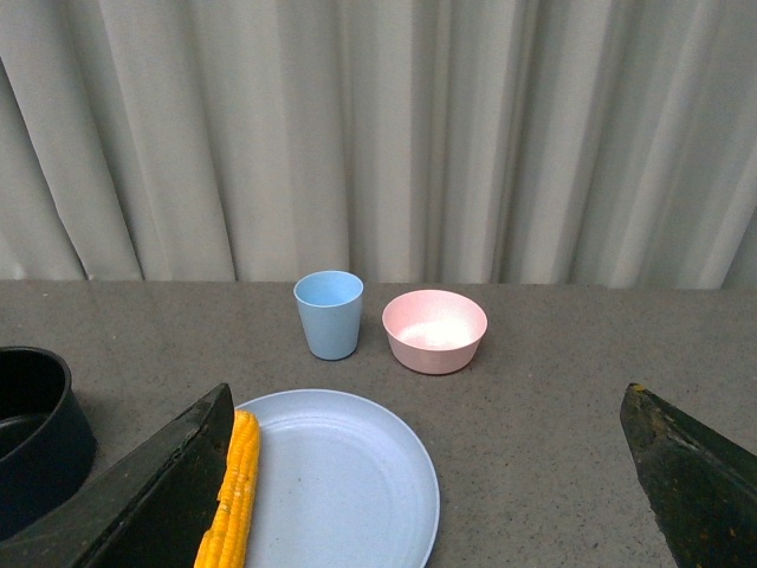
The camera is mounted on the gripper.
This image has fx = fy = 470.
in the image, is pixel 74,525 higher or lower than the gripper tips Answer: lower
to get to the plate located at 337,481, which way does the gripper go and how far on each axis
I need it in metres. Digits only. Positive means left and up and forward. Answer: 0.044, -0.273, 0.190
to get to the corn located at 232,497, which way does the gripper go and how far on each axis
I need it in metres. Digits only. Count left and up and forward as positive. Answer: 0.116, -0.235, 0.146
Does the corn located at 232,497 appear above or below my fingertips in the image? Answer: below
